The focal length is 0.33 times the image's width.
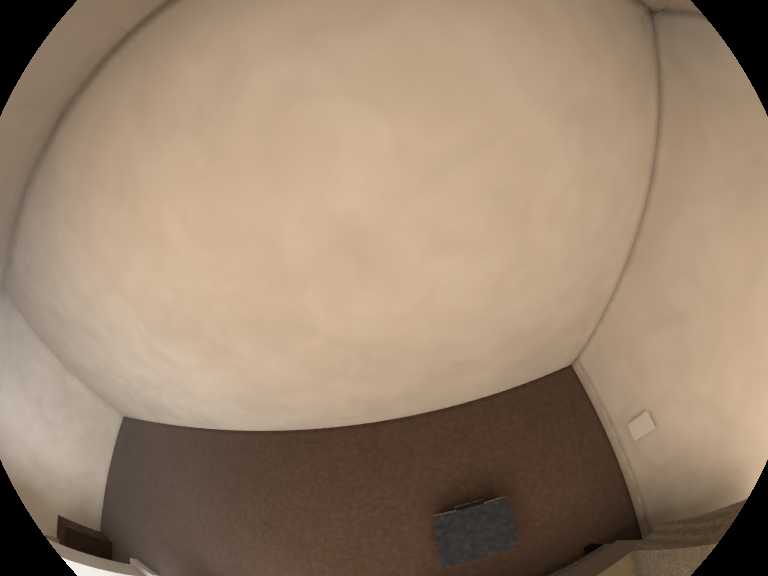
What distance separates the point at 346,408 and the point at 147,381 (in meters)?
1.743

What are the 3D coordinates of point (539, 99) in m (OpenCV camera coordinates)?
(0.512, -0.621, 0.559)

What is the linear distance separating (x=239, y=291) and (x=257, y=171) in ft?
1.656

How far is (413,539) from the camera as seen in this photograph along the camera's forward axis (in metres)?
1.119

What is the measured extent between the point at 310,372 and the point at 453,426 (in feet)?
3.993

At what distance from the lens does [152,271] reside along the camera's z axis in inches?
31.09

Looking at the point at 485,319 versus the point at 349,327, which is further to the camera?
the point at 485,319

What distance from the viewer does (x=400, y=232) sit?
85.0cm

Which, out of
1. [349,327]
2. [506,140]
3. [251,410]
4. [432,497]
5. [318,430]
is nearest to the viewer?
[506,140]

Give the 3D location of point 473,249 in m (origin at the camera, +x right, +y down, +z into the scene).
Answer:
(0.344, -0.148, 0.925)

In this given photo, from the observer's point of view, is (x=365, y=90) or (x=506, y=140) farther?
(x=506, y=140)

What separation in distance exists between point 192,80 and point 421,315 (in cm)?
126.1

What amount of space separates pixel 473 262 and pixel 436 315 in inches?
12.11

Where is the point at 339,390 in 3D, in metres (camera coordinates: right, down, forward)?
(-0.280, 0.645, 1.491)

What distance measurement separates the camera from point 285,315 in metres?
1.035

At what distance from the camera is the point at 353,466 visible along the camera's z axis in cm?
163.3

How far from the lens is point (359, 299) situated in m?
1.022

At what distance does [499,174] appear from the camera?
29.02 inches

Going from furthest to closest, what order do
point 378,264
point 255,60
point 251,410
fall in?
1. point 251,410
2. point 378,264
3. point 255,60

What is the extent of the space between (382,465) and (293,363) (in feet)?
3.667

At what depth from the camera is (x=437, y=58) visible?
1.609 ft

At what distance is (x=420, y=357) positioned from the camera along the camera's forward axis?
1.341m

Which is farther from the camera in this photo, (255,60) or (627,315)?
(627,315)
